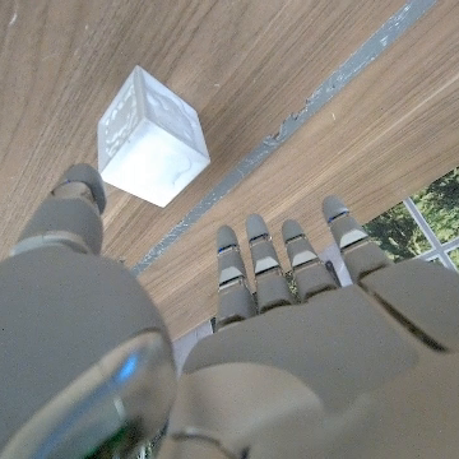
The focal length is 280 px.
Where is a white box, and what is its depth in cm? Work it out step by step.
Location: (153, 151)
Edges: (106, 112), (194, 178)
Span in the image = √((194 - 106)² + (178 - 112)²) = 110 px
True span ≈ 7.4 cm
Depth = focal length · true span / span in the image = 280 · 7.4 / 110 = 18.8 cm
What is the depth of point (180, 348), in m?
0.695
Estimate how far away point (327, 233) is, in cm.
45.0
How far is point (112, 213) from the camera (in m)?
0.293
